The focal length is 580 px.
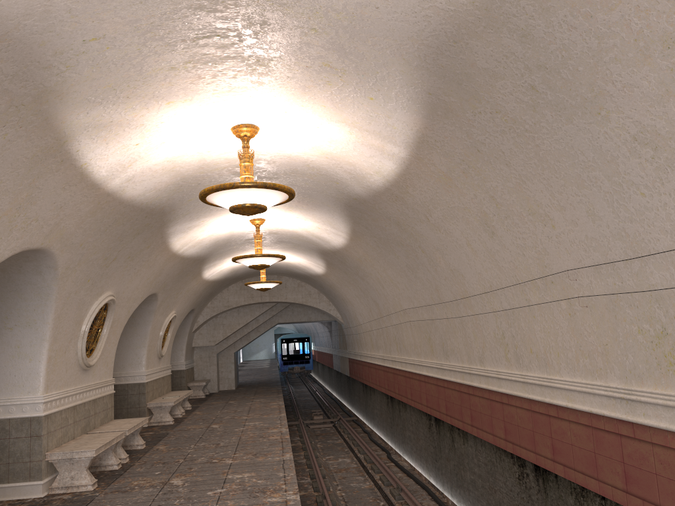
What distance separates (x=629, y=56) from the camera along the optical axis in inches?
121

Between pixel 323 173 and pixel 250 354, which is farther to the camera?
pixel 250 354

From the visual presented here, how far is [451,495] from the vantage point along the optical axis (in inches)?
375

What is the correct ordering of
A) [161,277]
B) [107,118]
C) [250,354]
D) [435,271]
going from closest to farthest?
[107,118]
[435,271]
[161,277]
[250,354]

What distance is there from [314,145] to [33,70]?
10.8 ft

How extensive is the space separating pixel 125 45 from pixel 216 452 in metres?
7.12

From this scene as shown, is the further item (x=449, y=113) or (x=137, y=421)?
(x=137, y=421)

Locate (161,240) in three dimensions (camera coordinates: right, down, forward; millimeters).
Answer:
(-2901, -211, 9617)

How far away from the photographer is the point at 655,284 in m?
3.90

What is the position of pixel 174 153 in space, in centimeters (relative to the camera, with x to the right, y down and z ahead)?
(-183, -111, 654)

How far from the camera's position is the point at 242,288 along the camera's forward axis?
20.3 metres

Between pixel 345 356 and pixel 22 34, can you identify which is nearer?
pixel 22 34

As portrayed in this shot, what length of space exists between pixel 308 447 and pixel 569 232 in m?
11.2

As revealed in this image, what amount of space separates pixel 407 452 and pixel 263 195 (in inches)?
341

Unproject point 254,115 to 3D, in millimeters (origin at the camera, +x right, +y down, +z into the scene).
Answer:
(-848, -1398, 5947)

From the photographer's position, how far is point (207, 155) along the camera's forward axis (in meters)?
6.95

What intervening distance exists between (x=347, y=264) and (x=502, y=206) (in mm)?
7815

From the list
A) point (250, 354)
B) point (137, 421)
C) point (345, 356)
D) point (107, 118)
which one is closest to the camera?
point (107, 118)

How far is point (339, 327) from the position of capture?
78.0 ft

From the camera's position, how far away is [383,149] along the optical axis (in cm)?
615

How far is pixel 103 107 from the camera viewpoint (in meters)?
4.88

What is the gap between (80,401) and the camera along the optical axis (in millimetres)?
8757

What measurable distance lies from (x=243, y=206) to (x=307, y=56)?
185cm
